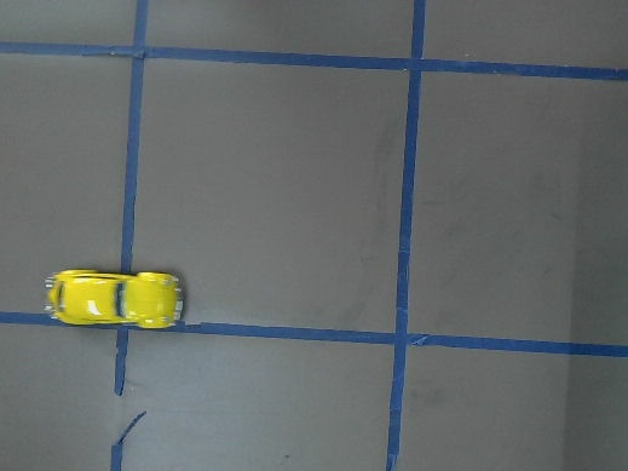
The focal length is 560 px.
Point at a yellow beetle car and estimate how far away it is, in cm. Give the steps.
Position in the image: (84, 297)
Opposite edges: (48, 296), (182, 301)
Size in the image = √((182 − 48)² + (301 − 296)²) = 134 px
True size ≈ 11.4 cm
Depth = focal length × true size / size in the image = 560 × 11.4 / 134 = 47.6 cm
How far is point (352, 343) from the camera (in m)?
0.493
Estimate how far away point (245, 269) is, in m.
0.494
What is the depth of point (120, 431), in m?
0.499
